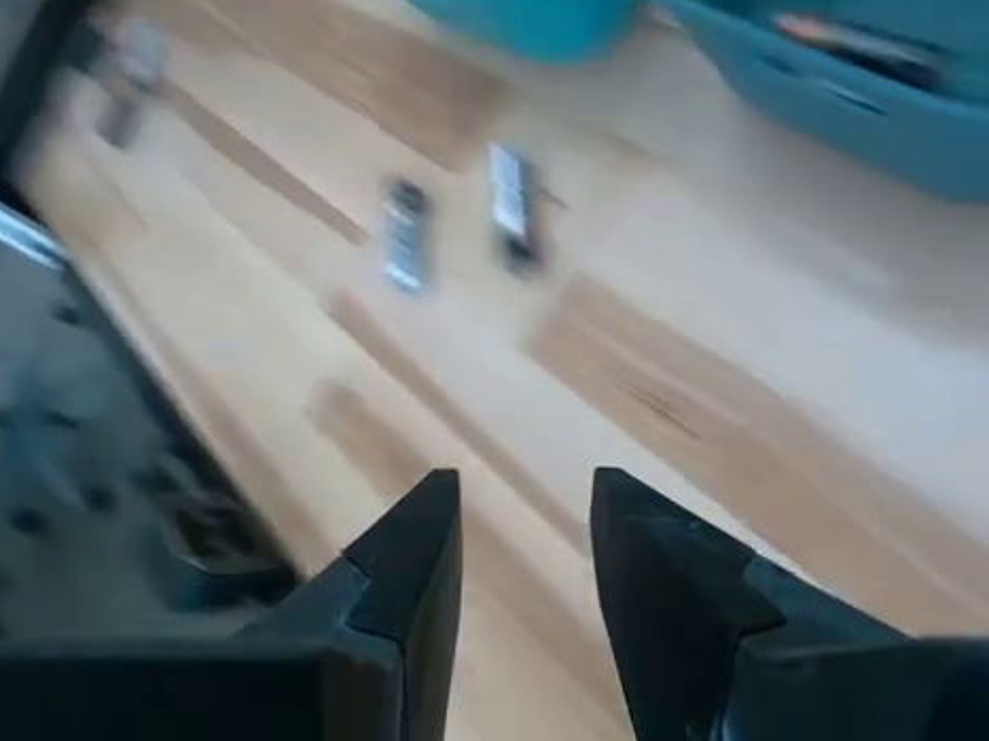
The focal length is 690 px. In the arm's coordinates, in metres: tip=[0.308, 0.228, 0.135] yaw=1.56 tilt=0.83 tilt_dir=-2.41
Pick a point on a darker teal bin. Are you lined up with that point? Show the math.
Darker teal bin: pixel (981, 153)
Spot straight below the gripper: (745, 518)
Error right in the image: about 0.070 m
Error up in the image: about 0.078 m
Image right, in the arm's axes = (cos(yaw), sin(yaw)) = (cos(1.56), sin(1.56)) = (0.011, 1.000)
Image up, in the arm's axes = (-sin(yaw), cos(yaw)) = (-1.000, 0.011)
Move = error right * image right + error up * image up = 0.070 * (0.011, 1.000) + 0.078 * (-1.000, 0.011) = (-0.077, 0.071) m
New position = tip + move = (0.308, 0.228) + (-0.077, 0.071) = (0.231, 0.299) m
Distance to move = sqrt((-0.077)^2 + 0.071^2) = 0.105 m
Lined up (within 0.02 m)? 0.105 >= 0.02, so no
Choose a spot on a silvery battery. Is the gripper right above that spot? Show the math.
Silvery battery: pixel (407, 200)
Spot straight below the gripper: (745, 518)
Error right in the image: about -0.128 m
Error up in the image: about 0.141 m
Image right, in the arm's axes = (cos(yaw), sin(yaw)) = (cos(1.56), sin(1.56)) = (0.011, 1.000)
Image up, in the arm's axes = (-sin(yaw), cos(yaw)) = (-1.000, 0.011)
Move = error right * image right + error up * image up = -0.128 * (0.011, 1.000) + 0.141 * (-1.000, 0.011) = (-0.142, -0.126) m
New position = tip + move = (0.308, 0.228) + (-0.142, -0.126) = (0.166, 0.102) m
Distance to move = sqrt((-0.142)^2 + (-0.126)^2) = 0.190 m
Lined up (within 0.02 m)? 0.190 >= 0.02, so no
